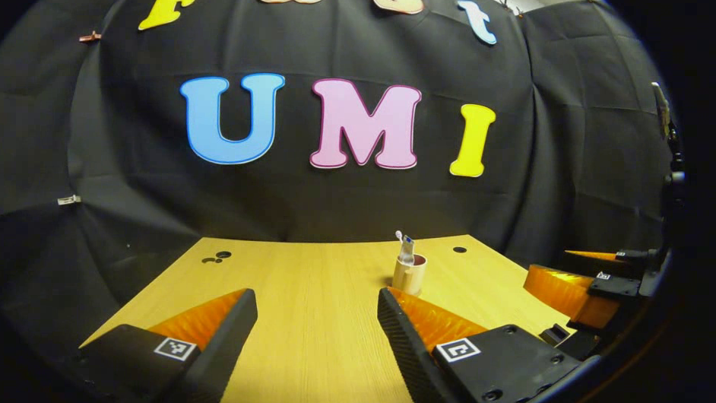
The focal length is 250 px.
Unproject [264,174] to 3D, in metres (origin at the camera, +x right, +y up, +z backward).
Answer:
(-0.289, 0.094, -0.707)

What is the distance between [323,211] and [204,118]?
0.51m

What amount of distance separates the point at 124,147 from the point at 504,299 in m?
1.30

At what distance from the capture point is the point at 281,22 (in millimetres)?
546

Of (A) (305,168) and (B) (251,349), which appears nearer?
(B) (251,349)

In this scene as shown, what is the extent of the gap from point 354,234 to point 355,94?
532 mm

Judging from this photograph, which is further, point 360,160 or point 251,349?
point 360,160

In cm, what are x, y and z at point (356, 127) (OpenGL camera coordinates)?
(0.1, 25.5, -71.0)

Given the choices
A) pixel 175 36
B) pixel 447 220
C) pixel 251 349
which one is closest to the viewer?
pixel 251 349

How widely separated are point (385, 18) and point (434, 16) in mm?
215

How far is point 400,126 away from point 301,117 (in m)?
0.31

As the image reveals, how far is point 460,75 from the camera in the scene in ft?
2.37

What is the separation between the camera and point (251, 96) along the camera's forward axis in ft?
1.99

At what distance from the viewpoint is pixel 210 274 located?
1.767 ft

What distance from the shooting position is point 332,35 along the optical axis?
599 millimetres

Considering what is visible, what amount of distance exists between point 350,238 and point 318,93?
0.56 meters

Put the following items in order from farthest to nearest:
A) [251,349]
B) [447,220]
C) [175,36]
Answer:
[447,220] > [175,36] > [251,349]

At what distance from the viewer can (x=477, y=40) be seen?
69.4cm

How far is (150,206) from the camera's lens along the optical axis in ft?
2.04

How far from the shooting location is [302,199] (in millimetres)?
770

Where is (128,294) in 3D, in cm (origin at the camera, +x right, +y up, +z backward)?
(-75.8, -39.7, -49.4)

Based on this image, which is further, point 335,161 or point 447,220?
point 447,220

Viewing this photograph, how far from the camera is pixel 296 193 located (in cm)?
75.6
